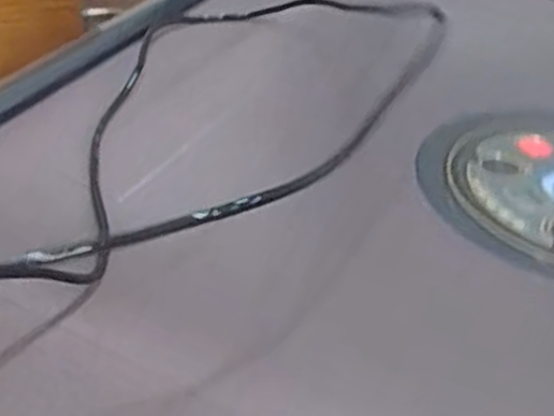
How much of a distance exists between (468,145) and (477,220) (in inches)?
3.58

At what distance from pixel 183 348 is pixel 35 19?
26.72 inches

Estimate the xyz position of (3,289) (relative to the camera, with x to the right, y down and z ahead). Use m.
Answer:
(-0.156, 0.046, 0.444)

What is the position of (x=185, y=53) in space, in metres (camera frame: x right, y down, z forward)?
(-0.086, -0.142, 0.742)

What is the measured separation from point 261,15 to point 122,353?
1.514 ft

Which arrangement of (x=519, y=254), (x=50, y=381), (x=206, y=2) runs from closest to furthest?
(x=50, y=381) < (x=519, y=254) < (x=206, y=2)

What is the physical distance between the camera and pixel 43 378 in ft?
1.336

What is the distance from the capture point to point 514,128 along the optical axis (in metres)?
0.692

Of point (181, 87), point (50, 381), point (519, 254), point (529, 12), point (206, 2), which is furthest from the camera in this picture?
point (529, 12)

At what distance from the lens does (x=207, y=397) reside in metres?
0.408

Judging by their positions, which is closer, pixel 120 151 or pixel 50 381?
pixel 50 381

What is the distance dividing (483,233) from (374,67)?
0.532 ft

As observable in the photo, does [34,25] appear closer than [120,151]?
No

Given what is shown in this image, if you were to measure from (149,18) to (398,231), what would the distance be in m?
0.364

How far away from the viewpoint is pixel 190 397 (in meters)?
0.407

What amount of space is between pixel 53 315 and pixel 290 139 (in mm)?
251

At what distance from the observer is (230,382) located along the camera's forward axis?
1.374 feet

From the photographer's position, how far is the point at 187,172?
1.909 ft

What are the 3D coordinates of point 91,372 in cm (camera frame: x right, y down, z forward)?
(-9.8, 8.7, 41.6)

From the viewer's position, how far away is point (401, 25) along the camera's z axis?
61.9cm

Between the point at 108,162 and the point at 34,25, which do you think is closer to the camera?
the point at 108,162

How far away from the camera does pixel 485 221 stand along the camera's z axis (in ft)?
1.869

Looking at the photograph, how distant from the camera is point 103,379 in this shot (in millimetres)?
412
